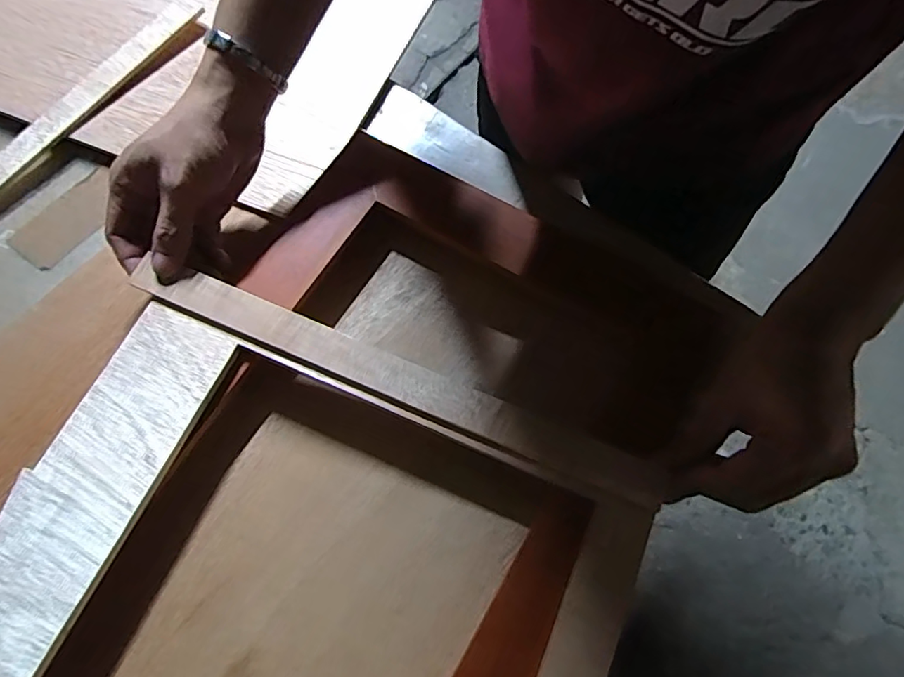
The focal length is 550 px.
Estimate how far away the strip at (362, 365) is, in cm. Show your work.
Edge pixels: (135, 267), (654, 494)
Real size ~ 35.8 cm
Apparent size = sqrt((654 - 135)**2 + (494 - 267)**2) = 566 px
Distance = focal length * real size / apparent size = 550 * 35.8 / 566 = 34.8 cm
